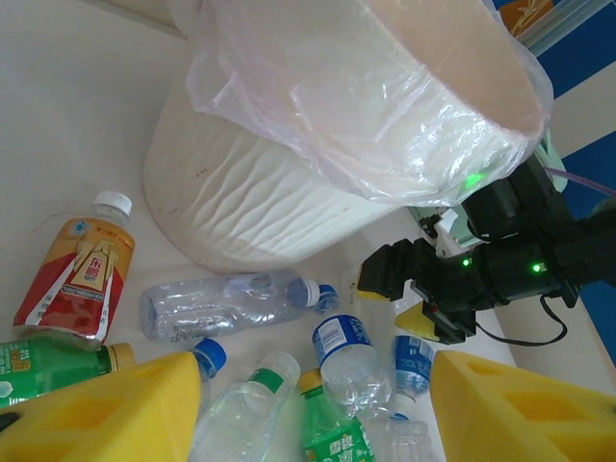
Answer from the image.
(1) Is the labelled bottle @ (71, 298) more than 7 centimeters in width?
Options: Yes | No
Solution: No
